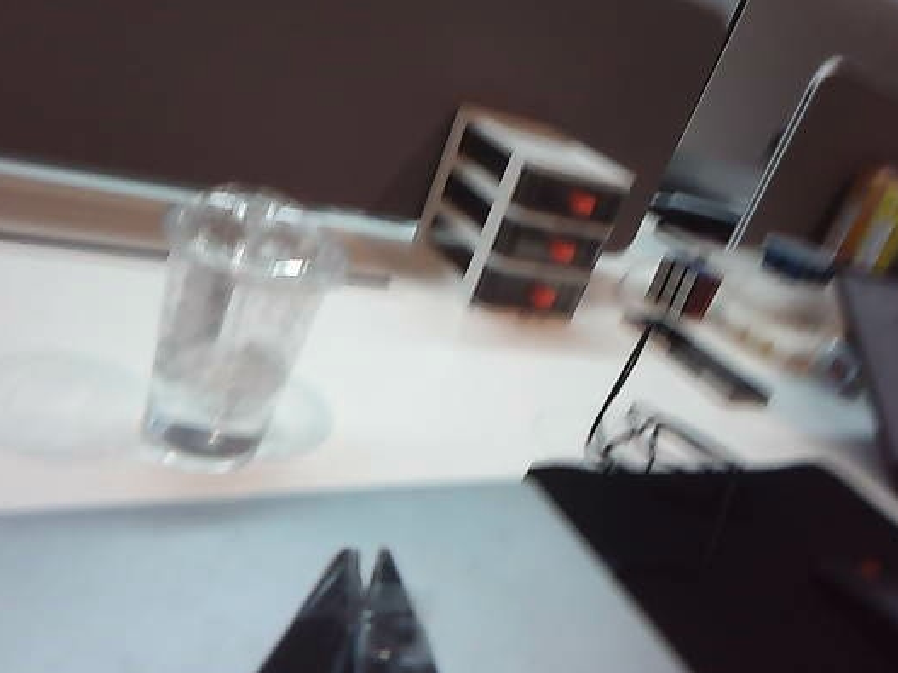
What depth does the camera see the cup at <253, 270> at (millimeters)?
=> That's 359 mm.
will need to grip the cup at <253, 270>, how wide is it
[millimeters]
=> Close to 71 mm.
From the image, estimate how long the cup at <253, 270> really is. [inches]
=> close to 5.8 in
